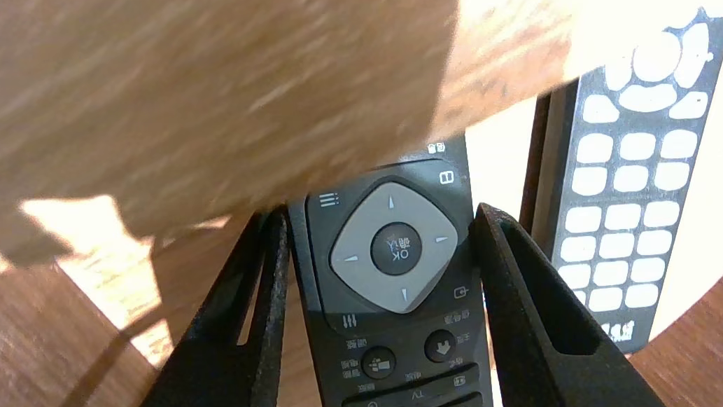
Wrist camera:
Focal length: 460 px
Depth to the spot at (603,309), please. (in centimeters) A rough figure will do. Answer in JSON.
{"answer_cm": 16}
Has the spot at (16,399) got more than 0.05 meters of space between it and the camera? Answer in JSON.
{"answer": true}
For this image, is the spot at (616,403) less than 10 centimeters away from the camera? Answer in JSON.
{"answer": true}
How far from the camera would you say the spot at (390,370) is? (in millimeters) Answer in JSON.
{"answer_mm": 98}
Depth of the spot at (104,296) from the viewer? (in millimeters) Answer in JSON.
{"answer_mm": 157}
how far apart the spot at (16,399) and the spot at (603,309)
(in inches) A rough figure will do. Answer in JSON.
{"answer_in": 7}
